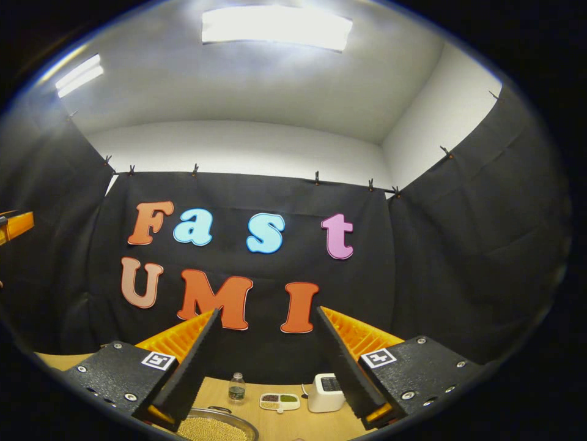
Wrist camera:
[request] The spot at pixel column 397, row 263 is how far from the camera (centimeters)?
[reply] The depth is 107 centimeters.
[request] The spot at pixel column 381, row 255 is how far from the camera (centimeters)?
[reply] The depth is 105 centimeters.
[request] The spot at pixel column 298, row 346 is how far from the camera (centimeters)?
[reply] The depth is 77 centimeters.
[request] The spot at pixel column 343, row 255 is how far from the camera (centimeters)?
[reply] The depth is 103 centimeters.
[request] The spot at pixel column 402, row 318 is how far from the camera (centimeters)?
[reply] The depth is 90 centimeters.
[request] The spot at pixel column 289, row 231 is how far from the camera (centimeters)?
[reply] The depth is 104 centimeters.
